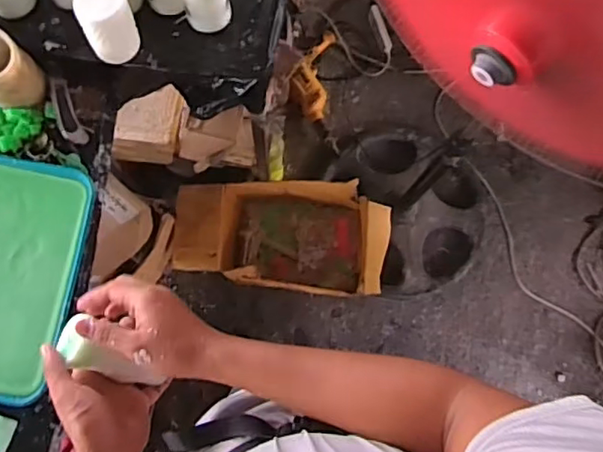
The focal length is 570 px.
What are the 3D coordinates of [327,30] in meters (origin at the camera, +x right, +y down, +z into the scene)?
(0.072, -0.539, 1.593)

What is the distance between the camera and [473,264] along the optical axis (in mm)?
1528

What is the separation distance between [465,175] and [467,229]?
0.15m

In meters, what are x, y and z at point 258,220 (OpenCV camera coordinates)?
(-0.111, -0.015, 1.480)

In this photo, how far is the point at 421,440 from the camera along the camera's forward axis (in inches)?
19.11

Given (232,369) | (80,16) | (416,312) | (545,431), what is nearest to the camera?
(545,431)

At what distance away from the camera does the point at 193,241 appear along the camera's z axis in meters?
1.34

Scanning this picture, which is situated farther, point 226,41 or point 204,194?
point 204,194

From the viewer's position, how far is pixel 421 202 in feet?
4.86

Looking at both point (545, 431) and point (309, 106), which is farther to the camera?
point (309, 106)

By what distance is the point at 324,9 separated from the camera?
1.64 metres

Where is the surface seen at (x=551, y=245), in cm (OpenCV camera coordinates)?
(66.6, 5.2, 154.9)

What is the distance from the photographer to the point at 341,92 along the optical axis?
5.299 ft

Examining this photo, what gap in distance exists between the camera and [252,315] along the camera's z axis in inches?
58.71

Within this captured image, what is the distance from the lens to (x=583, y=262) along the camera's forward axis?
154.5cm

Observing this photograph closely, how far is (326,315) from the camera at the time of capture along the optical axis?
1.49 metres

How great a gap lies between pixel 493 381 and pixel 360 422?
3.585ft

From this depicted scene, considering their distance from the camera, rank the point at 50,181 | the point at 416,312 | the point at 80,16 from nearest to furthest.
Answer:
the point at 80,16 < the point at 50,181 < the point at 416,312

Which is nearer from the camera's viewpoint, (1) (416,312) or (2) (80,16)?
(2) (80,16)

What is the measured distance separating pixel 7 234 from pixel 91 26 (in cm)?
31.9

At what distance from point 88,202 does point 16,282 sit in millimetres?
151

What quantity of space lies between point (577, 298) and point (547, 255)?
0.13 metres

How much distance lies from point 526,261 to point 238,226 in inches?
30.33
